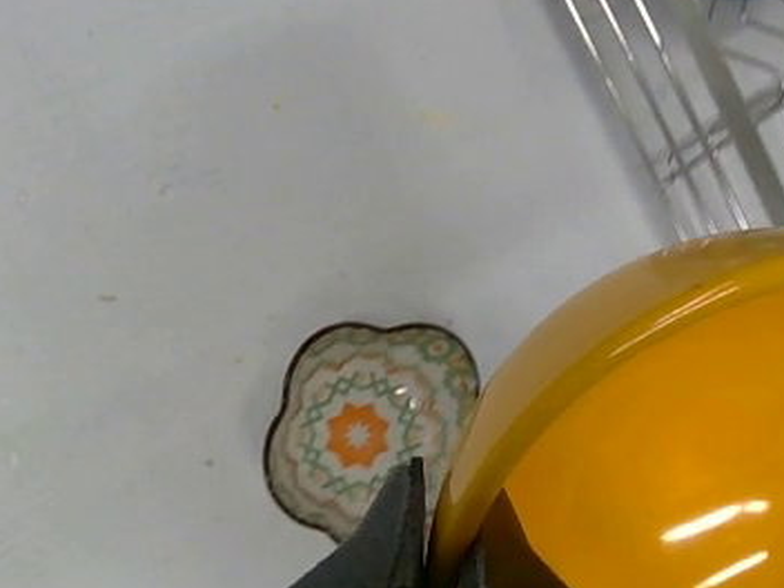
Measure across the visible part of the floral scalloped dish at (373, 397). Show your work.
Actual size ≈ 8.8 cm
Edges: (325, 530), (404, 327)
Apparent size = √((404 − 325)² + (530 − 327)²) = 218 px
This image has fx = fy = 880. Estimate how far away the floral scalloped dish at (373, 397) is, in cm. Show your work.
Depth = focal length × actual size ÷ apparent size = 880 × 8.8 ÷ 218 = 35.5 cm
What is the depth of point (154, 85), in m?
0.343
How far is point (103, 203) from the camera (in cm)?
33.5
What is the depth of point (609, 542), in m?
0.171
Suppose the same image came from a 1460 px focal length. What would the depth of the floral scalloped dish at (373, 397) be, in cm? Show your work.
Depth = focal length × actual size ÷ apparent size = 1460 × 8.8 ÷ 218 = 58.9 cm
